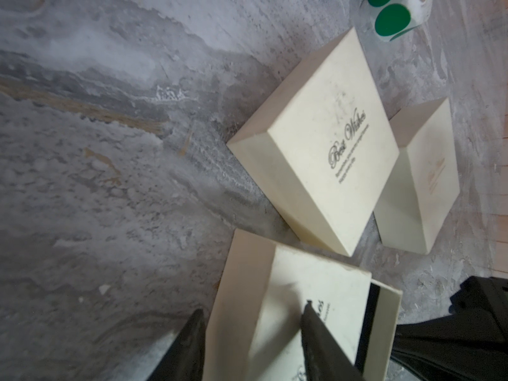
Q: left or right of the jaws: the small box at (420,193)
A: Right
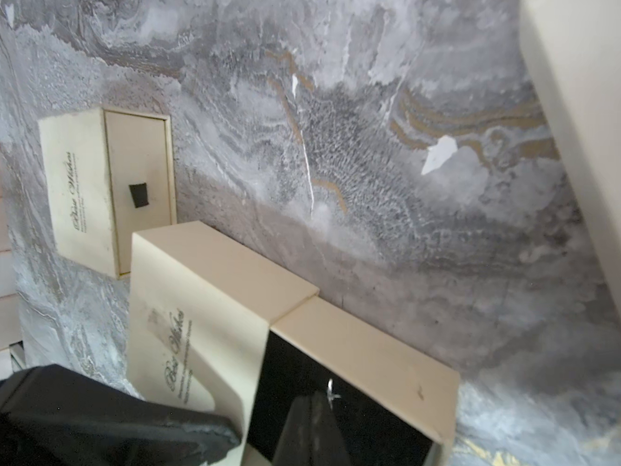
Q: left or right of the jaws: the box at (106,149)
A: Left
